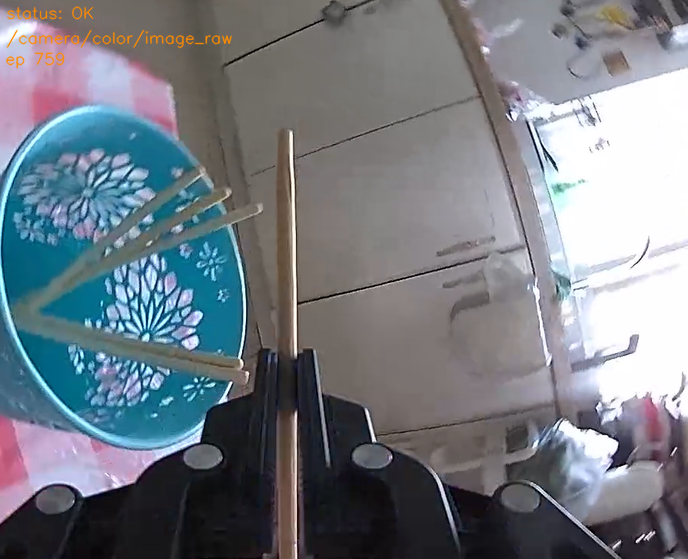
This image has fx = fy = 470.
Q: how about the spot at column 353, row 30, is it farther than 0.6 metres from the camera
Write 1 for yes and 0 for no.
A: 1
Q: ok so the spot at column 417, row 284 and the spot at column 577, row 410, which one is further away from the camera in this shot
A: The spot at column 417, row 284.
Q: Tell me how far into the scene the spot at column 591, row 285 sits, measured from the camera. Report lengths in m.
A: 1.59 metres.
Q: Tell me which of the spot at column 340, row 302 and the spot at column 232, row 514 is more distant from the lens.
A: The spot at column 340, row 302.
